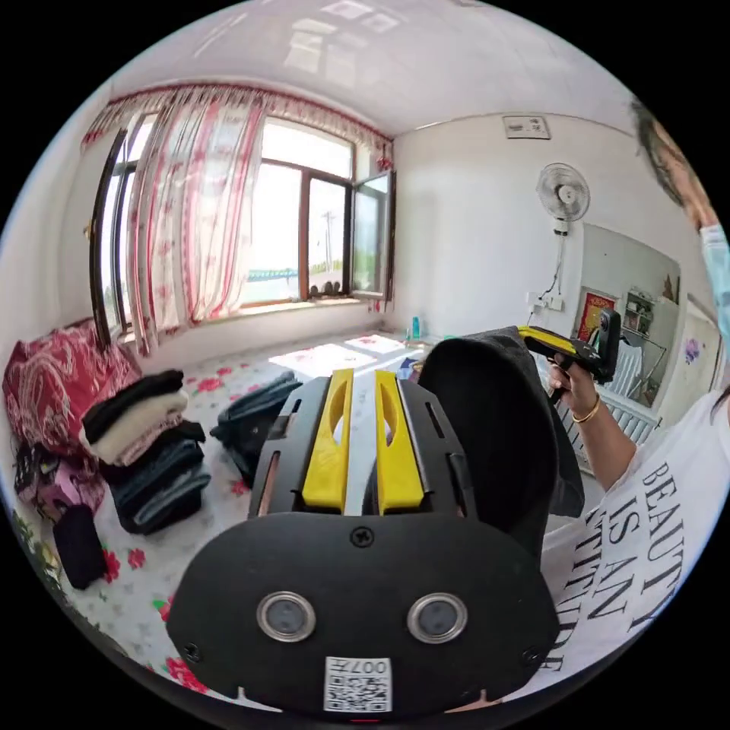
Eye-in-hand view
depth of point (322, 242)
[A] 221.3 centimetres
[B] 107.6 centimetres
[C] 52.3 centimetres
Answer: [A] 221.3 centimetres
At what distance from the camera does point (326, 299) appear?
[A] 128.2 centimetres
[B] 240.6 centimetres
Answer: [B] 240.6 centimetres
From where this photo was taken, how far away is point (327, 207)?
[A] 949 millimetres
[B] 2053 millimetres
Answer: [B] 2053 millimetres
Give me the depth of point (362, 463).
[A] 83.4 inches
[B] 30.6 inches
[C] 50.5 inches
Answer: [B] 30.6 inches
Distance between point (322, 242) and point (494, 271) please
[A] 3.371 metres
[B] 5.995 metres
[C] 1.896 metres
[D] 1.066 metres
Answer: [C] 1.896 metres
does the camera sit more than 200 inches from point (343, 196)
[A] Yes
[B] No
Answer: [B] No
